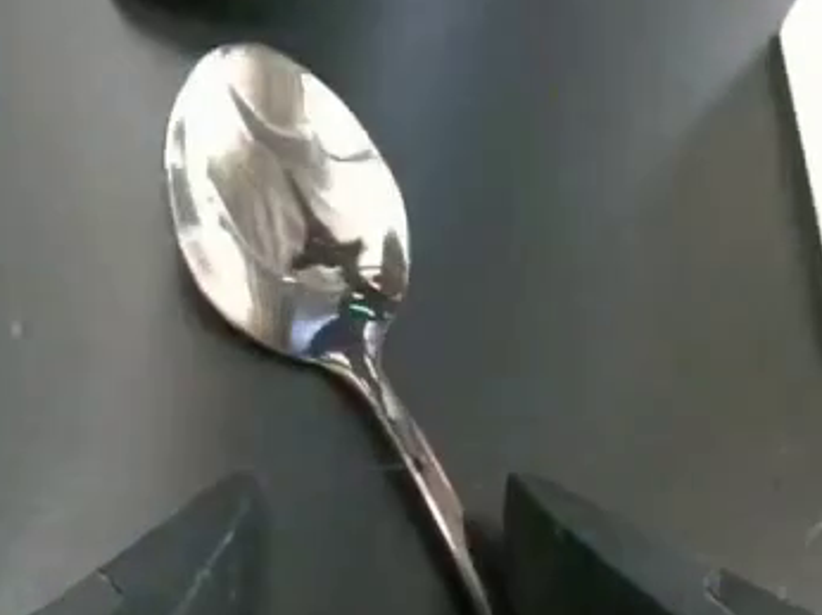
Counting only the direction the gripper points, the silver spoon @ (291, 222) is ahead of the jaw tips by 1.3in.
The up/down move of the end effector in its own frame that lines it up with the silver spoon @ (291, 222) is 1.4in up.
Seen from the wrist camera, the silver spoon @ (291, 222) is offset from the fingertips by 0.6in to the left.
